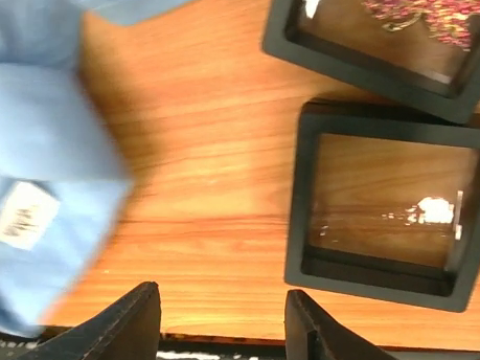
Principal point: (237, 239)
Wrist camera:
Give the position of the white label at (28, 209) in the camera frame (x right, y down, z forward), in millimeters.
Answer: (-98, -14, 210)
